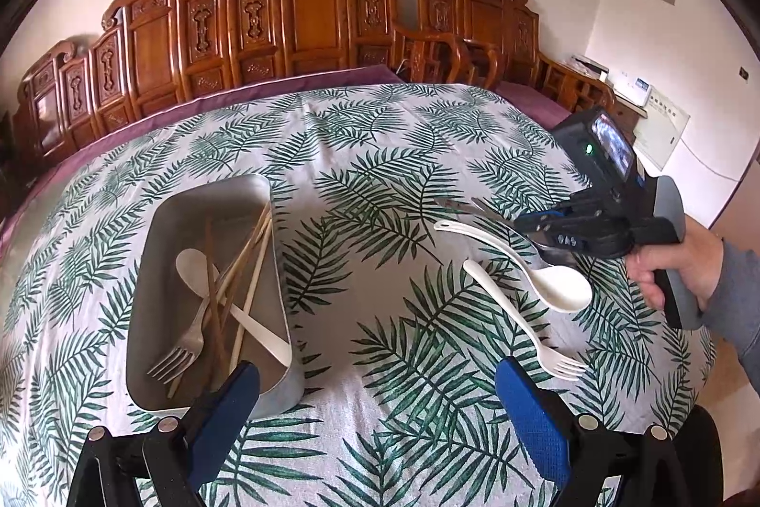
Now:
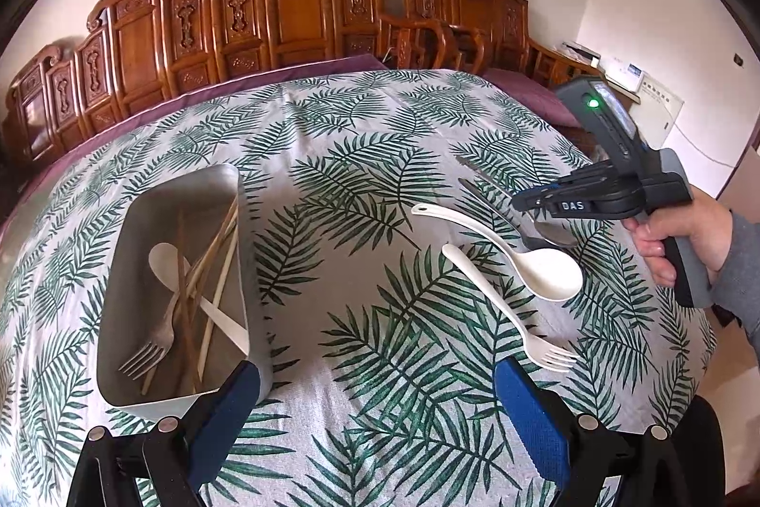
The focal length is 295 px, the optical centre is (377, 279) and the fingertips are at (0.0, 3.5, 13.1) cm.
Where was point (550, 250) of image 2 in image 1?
[561, 266]
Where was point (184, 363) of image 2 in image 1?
[214, 367]
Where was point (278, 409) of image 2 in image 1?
[309, 413]
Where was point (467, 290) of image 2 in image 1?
[486, 303]
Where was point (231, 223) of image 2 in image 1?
[261, 232]
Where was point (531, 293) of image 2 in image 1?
[545, 307]
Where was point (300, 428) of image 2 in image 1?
[331, 431]
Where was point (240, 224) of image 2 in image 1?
[274, 235]
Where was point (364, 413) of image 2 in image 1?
[392, 417]
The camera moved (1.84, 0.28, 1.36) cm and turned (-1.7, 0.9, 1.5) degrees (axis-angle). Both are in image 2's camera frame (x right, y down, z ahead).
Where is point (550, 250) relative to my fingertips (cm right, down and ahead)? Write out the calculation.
In image 1: (561, 266)
Lens distortion: too large to triangulate
Depth ≈ 22.7 cm
Right of the camera ≈ 15.2 cm
Down from the camera ≈ -2.5 cm
Offset = (right, down, depth) − fingertips = (15.2, -2.5, 22.7) − (0.0, 3.5, 13.1) = (15.2, -6.0, 9.6) cm
If I closed now, would that point be between the fingertips? no
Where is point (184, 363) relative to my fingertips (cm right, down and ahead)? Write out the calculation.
In image 1: (214, 367)
Lens distortion: too large to triangulate
Depth ≈ 17.9 cm
Right of the camera ≈ -14.4 cm
Down from the camera ≈ 6.3 cm
Offset = (right, down, depth) − fingertips = (-14.4, 6.3, 17.9) − (0.0, 3.5, 13.1) = (-14.4, 2.8, 4.8) cm
If I closed now, would that point be between the fingertips? no
